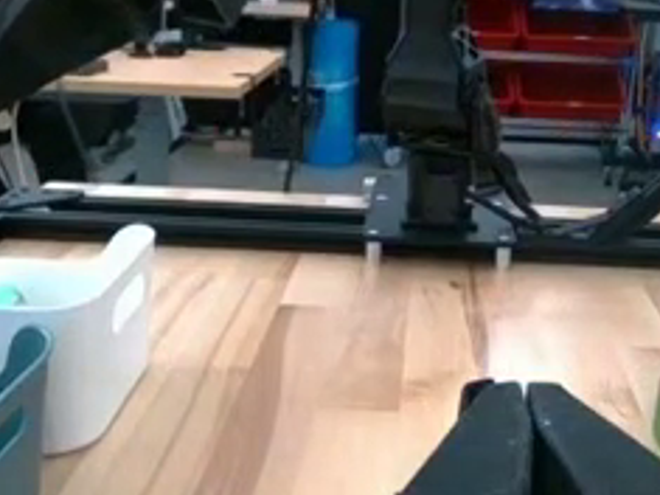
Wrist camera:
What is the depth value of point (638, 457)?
Roughly 8 cm from the viewpoint.
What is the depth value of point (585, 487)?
Roughly 7 cm from the viewpoint.
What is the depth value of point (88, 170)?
Roughly 232 cm from the viewpoint.
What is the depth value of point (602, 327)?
Roughly 62 cm from the viewpoint.
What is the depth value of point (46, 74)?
Roughly 36 cm from the viewpoint.
